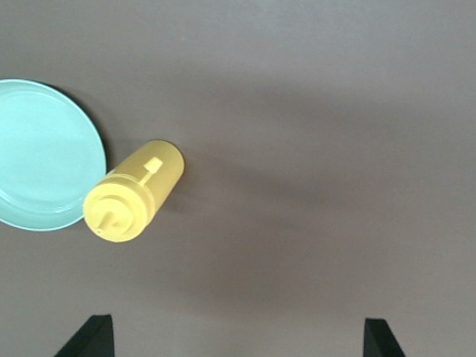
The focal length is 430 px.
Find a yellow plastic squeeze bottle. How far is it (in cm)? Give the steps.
Pixel: (120, 207)
Edge pixels: (115, 169), (157, 211)
Size in pixels = √((157 − 115)² + (211 − 169)²) = 59 px
Real size ≈ 5.8 cm
Distance = focal length × real size ÷ size in pixels = 430 × 5.8 ÷ 59 = 42.3 cm
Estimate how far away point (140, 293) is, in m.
0.62
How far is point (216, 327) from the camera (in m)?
0.64
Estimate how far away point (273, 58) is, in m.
0.51
